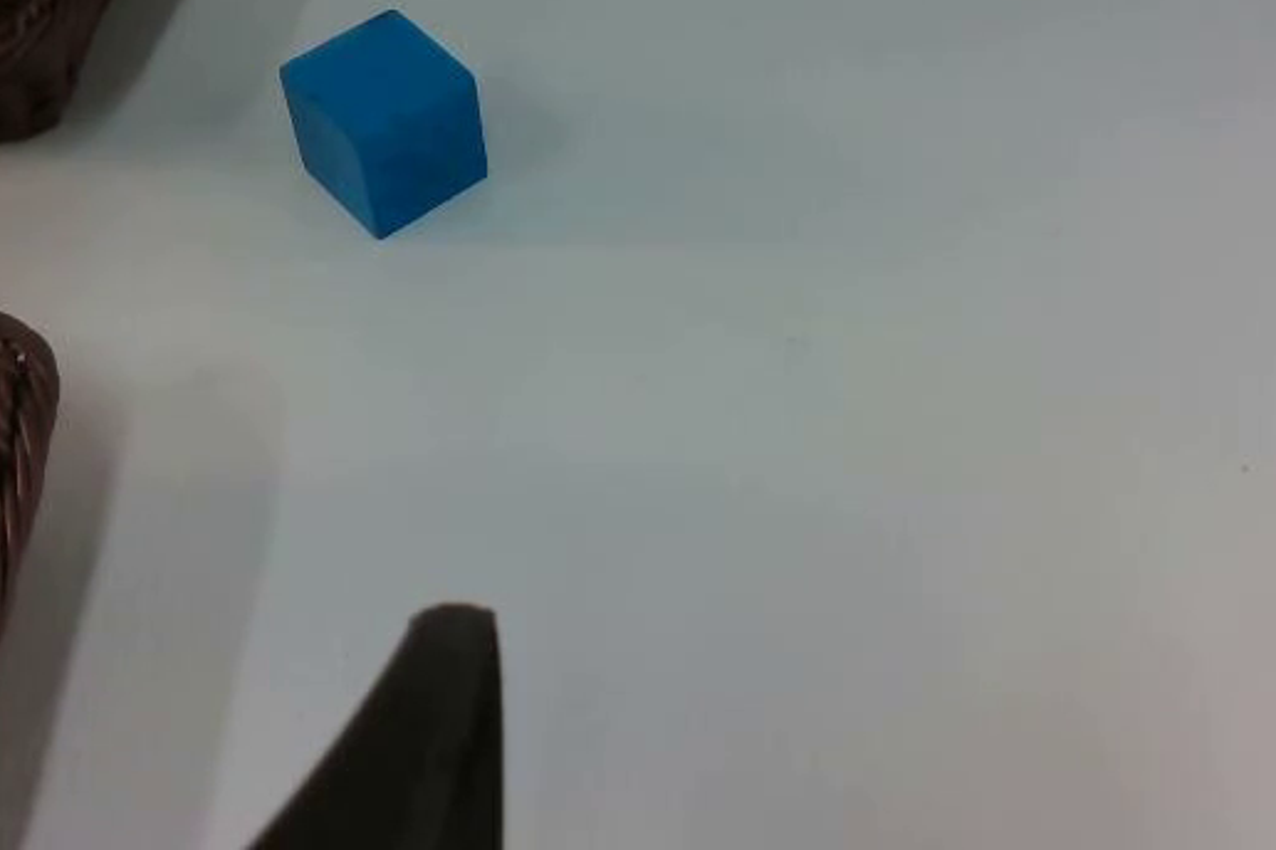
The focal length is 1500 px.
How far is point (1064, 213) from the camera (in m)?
0.516
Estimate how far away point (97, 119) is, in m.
0.575
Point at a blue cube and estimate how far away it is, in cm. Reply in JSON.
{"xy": [382, 102], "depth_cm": 50.1}
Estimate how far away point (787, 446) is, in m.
0.461
